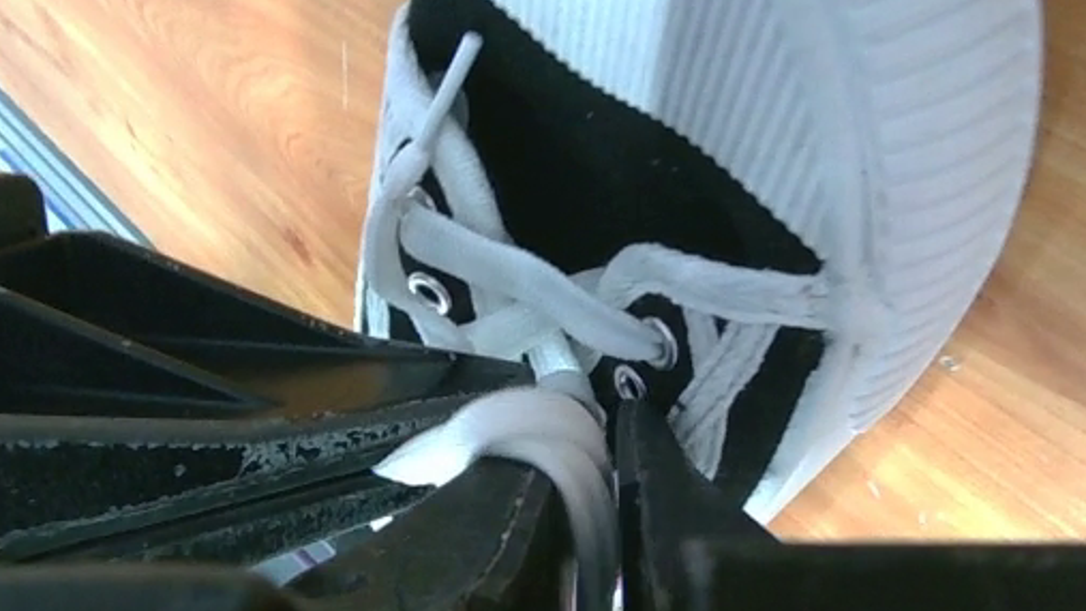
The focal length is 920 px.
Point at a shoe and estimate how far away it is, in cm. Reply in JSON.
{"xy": [716, 52], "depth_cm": 10.4}
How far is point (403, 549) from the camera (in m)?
0.08
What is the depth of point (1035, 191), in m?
0.13
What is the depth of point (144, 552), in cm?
10.8
